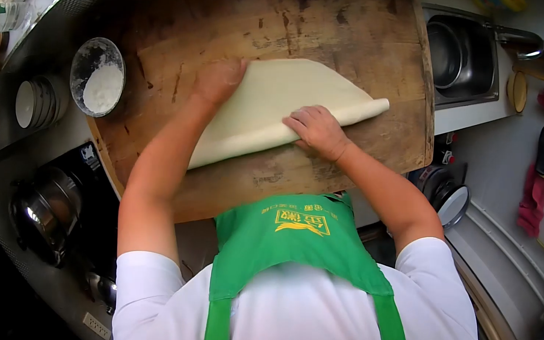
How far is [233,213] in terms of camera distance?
555 mm

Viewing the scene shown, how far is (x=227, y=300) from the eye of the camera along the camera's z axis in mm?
226

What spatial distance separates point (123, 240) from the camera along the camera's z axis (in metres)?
0.260

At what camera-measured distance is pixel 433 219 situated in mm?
309

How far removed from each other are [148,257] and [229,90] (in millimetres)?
330

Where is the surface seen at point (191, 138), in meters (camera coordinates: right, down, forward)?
(-0.137, -0.054, 0.369)

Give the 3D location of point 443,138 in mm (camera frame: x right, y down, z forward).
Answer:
(1130, -196, 1179)

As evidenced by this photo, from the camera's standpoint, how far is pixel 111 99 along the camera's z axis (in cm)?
42.6

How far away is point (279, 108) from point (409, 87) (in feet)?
1.164

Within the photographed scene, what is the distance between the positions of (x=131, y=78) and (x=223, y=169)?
0.336 metres

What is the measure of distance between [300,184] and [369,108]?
0.265 meters

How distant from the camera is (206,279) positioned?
0.274 meters

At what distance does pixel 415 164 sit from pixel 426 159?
5.2cm

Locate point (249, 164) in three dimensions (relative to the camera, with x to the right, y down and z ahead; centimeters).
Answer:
(-5.6, -1.4, 56.1)

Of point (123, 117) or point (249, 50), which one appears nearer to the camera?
point (249, 50)

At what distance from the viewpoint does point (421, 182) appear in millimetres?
1265

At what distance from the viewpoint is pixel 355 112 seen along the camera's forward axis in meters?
0.487

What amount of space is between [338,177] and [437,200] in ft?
2.952

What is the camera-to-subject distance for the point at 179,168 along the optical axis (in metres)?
0.345
